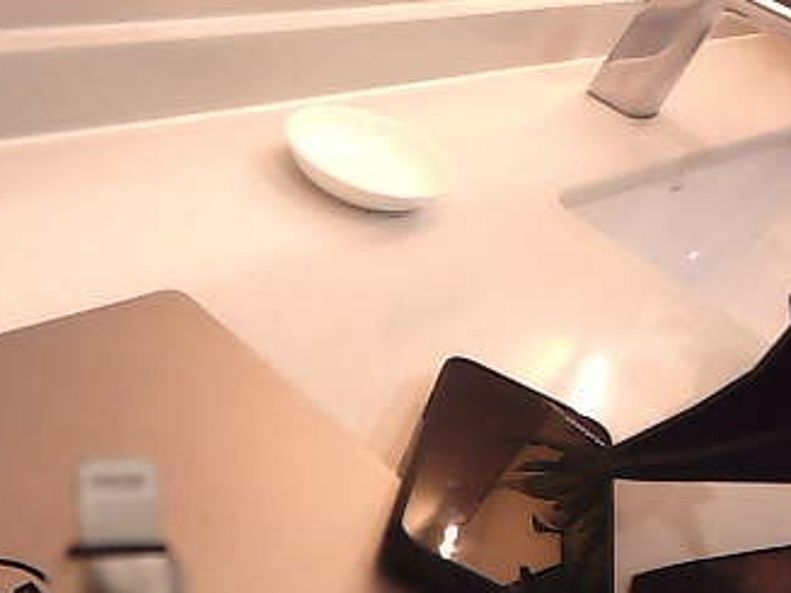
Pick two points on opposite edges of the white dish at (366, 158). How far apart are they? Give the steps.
Physical size: about 9.8 cm
Edges: (286, 132), (447, 186)
Size in the image = sqrt((447 - 286)^2 + (186 - 132)^2) = 170 px
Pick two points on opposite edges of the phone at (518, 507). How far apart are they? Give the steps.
Physical size: about 8.1 cm
Edges: (407, 459), (614, 549)
Size in the image = sqrt((614 - 407)^2 + (549 - 459)^2) = 226 px
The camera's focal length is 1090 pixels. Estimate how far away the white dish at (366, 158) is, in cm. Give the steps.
Distance = focal length * physical size / size in the image = 1090 * 9.8 / 170 = 62.8 cm
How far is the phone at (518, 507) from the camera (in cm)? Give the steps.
Distance = focal length * physical size / size in the image = 1090 * 8.1 / 226 = 39.1 cm
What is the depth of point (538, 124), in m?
0.786
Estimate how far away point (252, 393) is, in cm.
42.7
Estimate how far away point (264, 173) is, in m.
0.622
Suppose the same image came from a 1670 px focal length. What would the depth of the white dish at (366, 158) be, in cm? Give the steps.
Distance = focal length * physical size / size in the image = 1670 * 9.8 / 170 = 96.3 cm
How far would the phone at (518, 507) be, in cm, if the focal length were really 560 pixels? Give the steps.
Distance = focal length * physical size / size in the image = 560 * 8.1 / 226 = 20.1 cm
